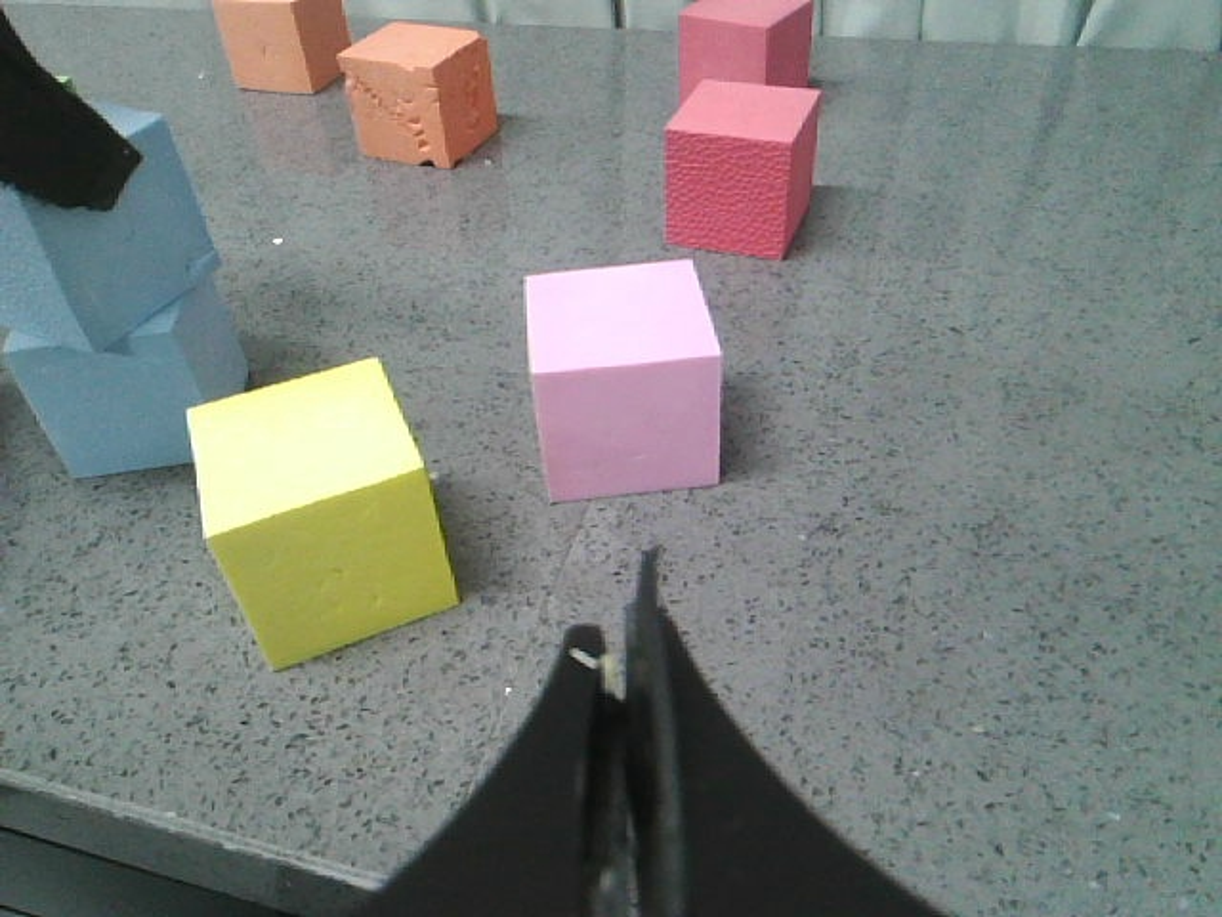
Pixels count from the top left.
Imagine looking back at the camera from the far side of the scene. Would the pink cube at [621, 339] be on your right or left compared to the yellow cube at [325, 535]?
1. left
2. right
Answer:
1. left
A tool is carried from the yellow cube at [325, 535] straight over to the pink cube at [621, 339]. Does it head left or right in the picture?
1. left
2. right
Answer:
2. right
